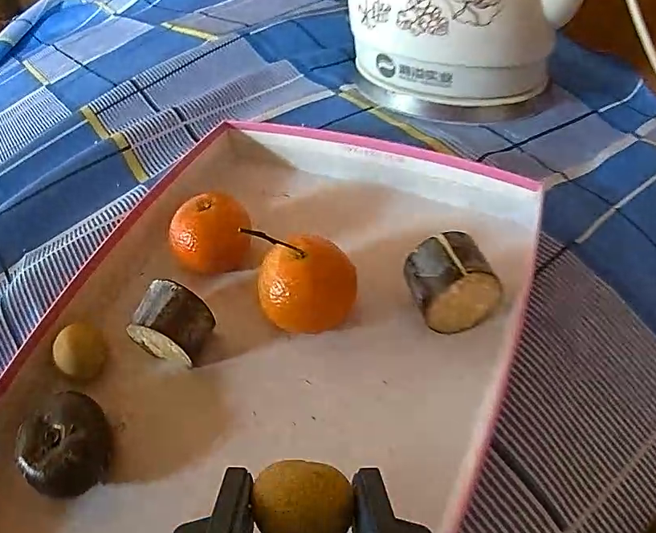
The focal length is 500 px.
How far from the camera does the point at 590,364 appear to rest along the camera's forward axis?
0.195 m

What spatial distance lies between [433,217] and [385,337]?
78mm

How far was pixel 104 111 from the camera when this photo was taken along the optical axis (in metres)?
0.363

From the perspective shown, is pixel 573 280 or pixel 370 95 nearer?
pixel 573 280

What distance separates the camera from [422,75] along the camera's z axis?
0.315m

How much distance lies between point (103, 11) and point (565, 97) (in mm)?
621

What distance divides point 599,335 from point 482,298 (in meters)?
0.067

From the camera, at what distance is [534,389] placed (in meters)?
0.188

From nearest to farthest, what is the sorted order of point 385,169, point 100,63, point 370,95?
point 385,169 < point 370,95 < point 100,63

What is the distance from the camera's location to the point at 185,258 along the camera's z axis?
0.229 m

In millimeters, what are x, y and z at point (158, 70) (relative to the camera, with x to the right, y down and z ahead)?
(-145, -179, 396)

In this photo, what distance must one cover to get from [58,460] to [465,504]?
0.495 feet

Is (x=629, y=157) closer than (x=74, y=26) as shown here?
Yes

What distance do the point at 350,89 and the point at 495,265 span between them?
0.650 ft

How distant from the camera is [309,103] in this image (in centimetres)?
34.9

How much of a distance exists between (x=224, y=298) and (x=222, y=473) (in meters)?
0.086

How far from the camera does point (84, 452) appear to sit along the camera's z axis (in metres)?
0.161

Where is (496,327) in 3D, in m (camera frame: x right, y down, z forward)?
(0.075, 0.025, 0.208)

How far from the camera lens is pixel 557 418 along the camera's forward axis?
0.180 m

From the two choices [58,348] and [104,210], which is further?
[104,210]

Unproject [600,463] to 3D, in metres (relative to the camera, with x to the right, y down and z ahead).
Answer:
(0.111, 0.074, 0.166)

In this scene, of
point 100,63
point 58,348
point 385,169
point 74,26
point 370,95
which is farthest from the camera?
point 74,26

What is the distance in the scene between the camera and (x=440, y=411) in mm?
187
